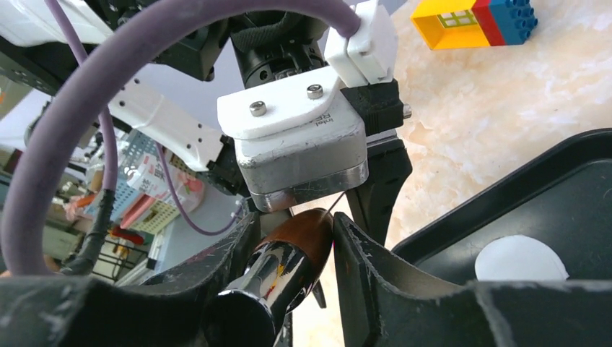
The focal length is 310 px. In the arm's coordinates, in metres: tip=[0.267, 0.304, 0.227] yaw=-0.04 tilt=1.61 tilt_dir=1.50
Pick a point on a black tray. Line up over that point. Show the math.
Black tray: pixel (547, 204)
Going straight down, the gripper lands at: (466, 325)
Gap right in the image ≈ 0.099 m
Gap up in the image ≈ 0.076 m
Image right, in the arm's axes = (cos(yaw), sin(yaw)) = (cos(-0.04), sin(-0.04)) = (0.999, -0.040)
Image up, in the arm's axes = (-sin(yaw), cos(yaw)) = (0.040, 0.999)
Move = gap right × image right + gap up × image up = 0.099 × (0.999, -0.040) + 0.076 × (0.040, 0.999) = (0.102, 0.072) m
Target = tip + move = (0.267, 0.304) + (0.102, 0.072) = (0.369, 0.376) m
Distance to move = √(0.102² + 0.072²) = 0.125 m
Lined up before the move (within 0.02 m)? 0.125 ≥ 0.02, so no
